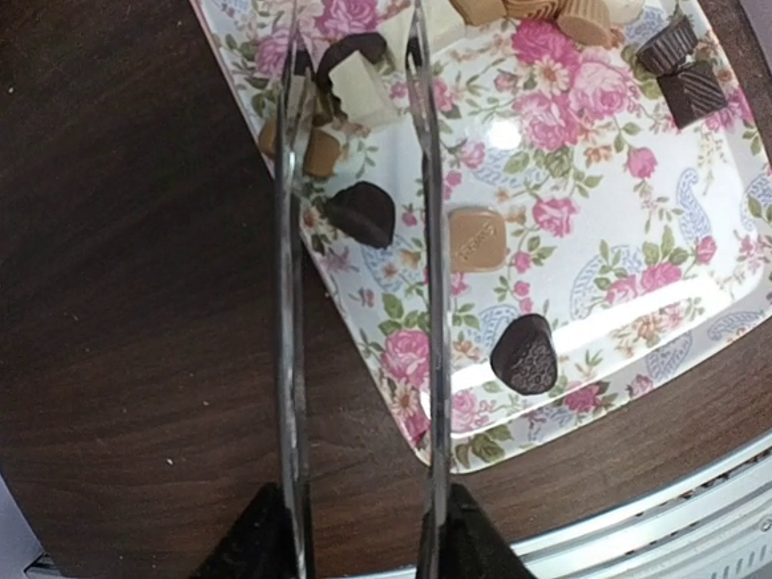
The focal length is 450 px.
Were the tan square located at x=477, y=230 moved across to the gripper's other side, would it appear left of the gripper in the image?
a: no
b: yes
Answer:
b
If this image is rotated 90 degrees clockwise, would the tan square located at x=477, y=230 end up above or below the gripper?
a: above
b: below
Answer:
b
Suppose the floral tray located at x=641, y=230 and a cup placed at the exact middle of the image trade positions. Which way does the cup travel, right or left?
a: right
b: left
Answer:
a
